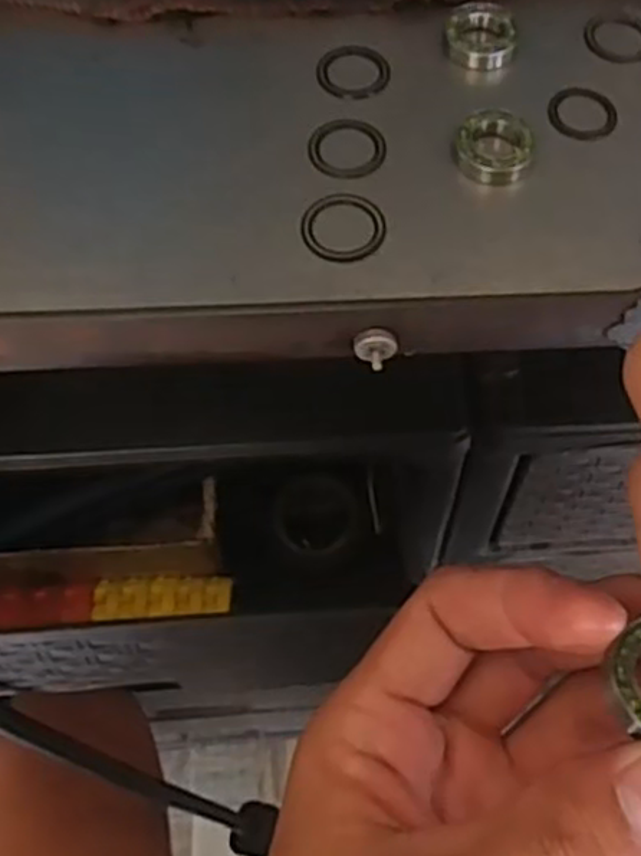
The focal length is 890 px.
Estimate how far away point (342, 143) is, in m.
0.288
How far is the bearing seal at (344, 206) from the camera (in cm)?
27.4
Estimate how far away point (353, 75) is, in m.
0.307
